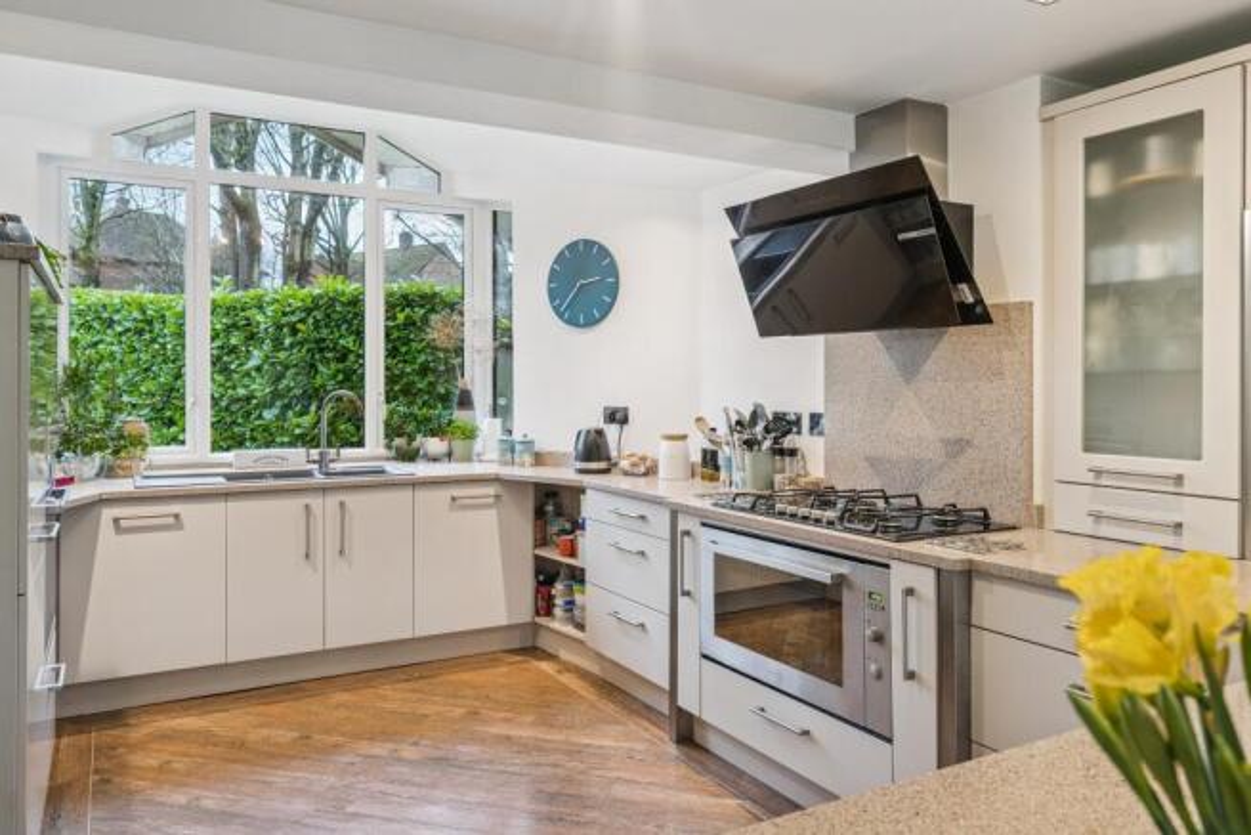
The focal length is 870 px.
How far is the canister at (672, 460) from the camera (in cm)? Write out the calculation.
Opposite edges: (674, 433), (674, 482)
True size ≈ 22.5 cm
Size in pixels = 482 − 433 = 49 px
Distance from the camera = focal length × true size ÷ size in pixels = 870 × 22.5 ÷ 49 = 399.5 cm
